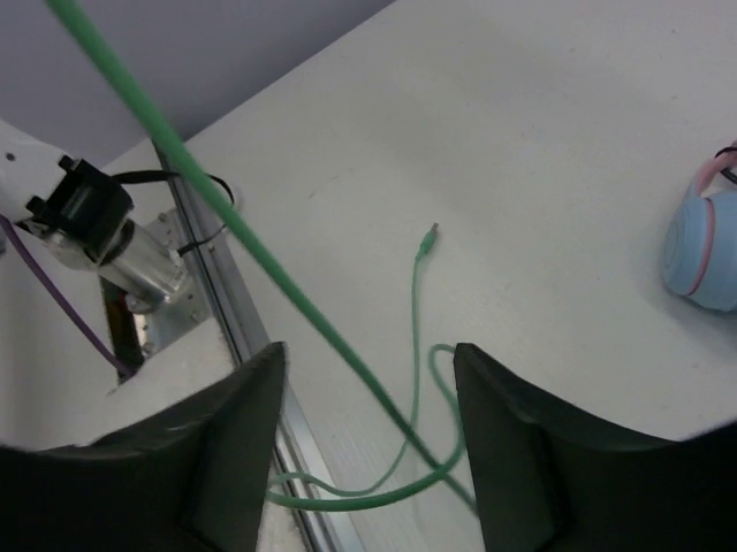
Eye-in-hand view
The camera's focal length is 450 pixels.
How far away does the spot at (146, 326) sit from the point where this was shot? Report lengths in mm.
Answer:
~492 millimeters
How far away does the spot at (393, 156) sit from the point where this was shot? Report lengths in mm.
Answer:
~514 millimeters
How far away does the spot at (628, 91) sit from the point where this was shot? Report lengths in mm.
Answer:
~452 millimeters
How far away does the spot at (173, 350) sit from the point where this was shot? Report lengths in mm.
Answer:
~467 millimeters
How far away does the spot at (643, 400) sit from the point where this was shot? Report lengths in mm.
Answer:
~311 millimeters
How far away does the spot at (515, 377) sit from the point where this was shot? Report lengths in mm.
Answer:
~108 millimeters
